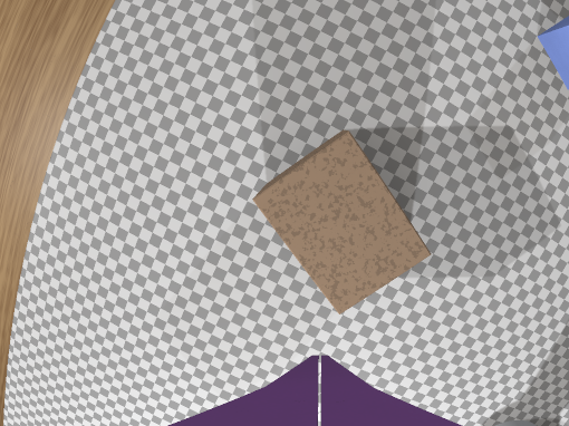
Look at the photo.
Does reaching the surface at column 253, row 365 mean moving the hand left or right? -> left
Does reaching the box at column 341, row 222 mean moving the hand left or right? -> right
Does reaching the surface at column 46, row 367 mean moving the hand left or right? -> left
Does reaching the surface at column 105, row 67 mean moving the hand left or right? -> left
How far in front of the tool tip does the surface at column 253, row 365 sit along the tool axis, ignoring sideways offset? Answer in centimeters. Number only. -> 16.4
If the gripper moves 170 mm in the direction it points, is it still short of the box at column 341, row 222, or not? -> Nope.
